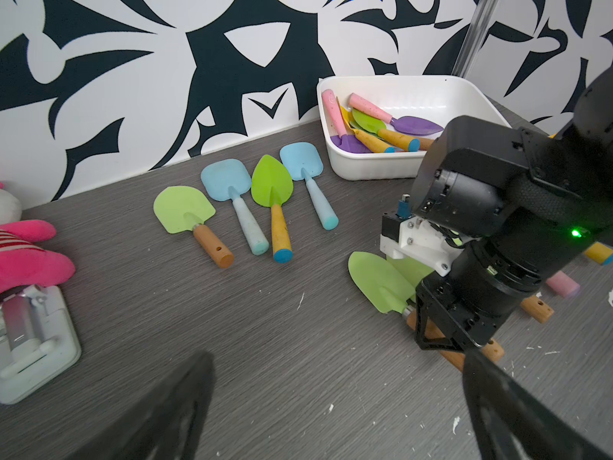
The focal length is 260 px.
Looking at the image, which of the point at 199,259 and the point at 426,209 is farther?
the point at 199,259

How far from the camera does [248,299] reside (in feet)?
1.143

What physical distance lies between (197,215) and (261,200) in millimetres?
100

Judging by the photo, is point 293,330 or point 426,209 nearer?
point 426,209

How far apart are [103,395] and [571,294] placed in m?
0.572

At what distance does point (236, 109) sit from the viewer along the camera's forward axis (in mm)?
510

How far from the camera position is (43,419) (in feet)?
0.947

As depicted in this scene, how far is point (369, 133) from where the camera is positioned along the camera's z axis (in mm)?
516

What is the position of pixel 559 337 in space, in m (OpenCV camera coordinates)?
(0.331, 0.132, 0.308)

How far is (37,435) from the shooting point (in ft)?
0.926

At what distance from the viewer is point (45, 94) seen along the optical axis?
38.0 cm

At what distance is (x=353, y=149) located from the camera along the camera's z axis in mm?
481

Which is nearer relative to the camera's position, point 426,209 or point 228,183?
point 426,209

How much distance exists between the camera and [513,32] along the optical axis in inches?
22.97

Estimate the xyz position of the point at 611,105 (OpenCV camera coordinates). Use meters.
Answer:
(0.163, -0.062, 0.119)

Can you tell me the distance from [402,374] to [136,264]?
0.372 meters

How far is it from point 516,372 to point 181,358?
1.294 feet

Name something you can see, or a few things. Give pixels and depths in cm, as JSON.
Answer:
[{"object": "green light", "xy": [575, 232], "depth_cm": 14.1}, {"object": "white bracket", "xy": [415, 238], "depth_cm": 26.9}]
